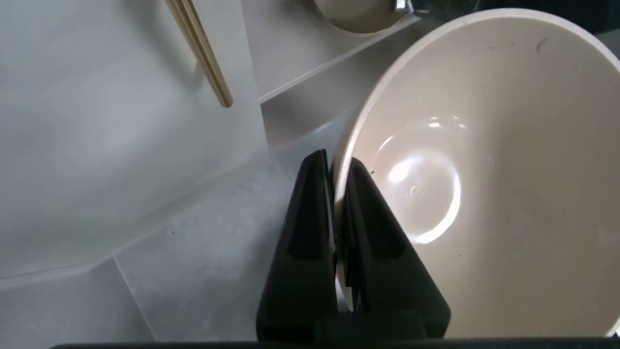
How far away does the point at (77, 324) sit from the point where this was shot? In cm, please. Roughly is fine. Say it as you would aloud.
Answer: Fifty-six centimetres.
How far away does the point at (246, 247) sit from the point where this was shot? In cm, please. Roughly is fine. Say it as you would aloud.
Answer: Seventy-five centimetres.
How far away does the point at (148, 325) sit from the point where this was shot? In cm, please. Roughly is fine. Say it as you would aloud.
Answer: Seventy-two centimetres.
